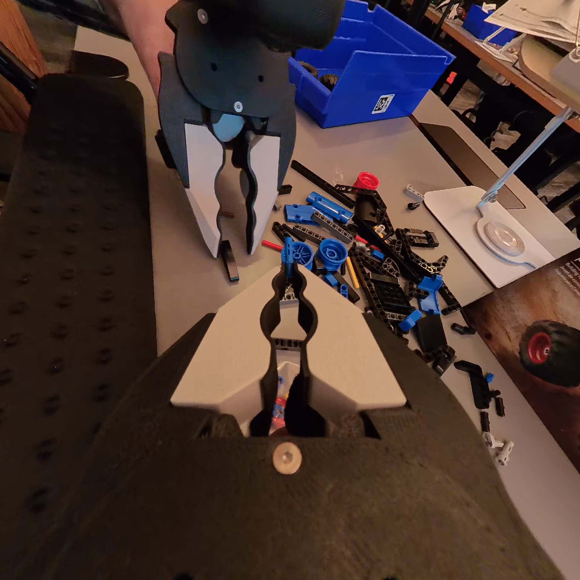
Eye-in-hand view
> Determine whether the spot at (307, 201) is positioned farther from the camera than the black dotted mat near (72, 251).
Yes.
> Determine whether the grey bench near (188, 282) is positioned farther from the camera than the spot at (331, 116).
No.
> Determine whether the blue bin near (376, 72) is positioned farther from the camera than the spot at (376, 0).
No.
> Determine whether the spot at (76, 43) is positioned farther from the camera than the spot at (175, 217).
Yes.
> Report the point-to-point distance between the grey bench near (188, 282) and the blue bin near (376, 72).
41.3 cm.
